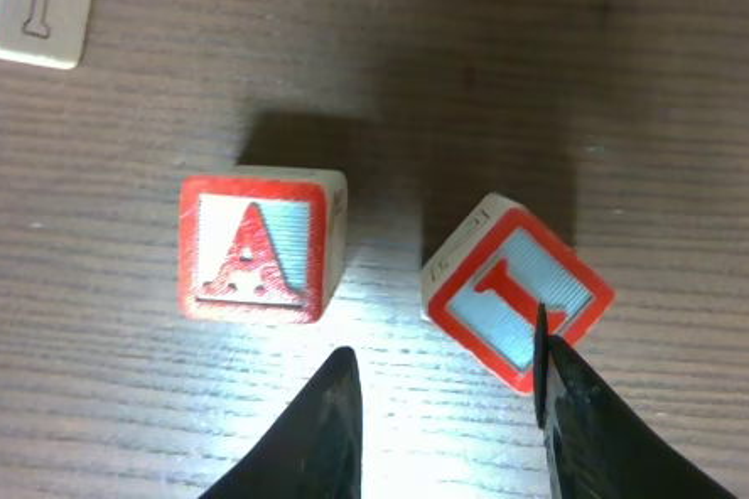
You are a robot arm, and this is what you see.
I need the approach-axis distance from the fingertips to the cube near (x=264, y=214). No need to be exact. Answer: The gripper's remaining advance to be level with the cube near (x=264, y=214) is 3 cm.
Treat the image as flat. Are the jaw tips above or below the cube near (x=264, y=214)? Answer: In the image, the jaw tips are below the cube near (x=264, y=214).
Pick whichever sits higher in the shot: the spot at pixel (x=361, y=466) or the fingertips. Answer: In the shot, the fingertips appear higher than the spot at pixel (x=361, y=466).
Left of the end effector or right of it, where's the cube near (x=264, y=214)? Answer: Relative to the gripper, the cube near (x=264, y=214) is on the left.
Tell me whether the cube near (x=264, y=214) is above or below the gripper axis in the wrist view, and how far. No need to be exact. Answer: Viewed through the wrist-mounted camera, the cube near (x=264, y=214) is displaced vertically from the gripper's boresight by 2 cm up.
